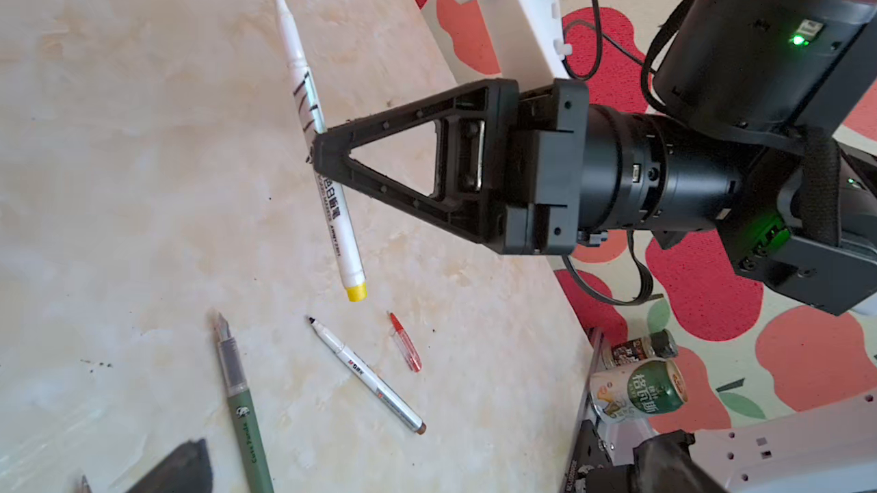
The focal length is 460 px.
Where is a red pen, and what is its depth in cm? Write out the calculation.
Location: (401, 336)
Endpoints: (389, 312), (419, 371)
Size in pixels = √((419 − 389)² + (371 − 312)²) = 66 px
Real size ≈ 5.5 cm
Depth = focal length × real size ÷ size in pixels = 460 × 5.5 ÷ 66 = 38.3 cm
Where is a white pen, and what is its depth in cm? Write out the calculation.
Location: (342, 350)
Endpoints: (308, 318), (424, 432)
Size in pixels = √((424 − 308)² + (432 − 318)²) = 163 px
Real size ≈ 13.3 cm
Depth = focal length × real size ÷ size in pixels = 460 × 13.3 ÷ 163 = 37.5 cm
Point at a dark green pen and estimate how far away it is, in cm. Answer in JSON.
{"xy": [228, 353], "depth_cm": 27.8}
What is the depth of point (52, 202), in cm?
24.4
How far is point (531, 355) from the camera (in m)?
0.58
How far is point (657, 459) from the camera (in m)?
0.09
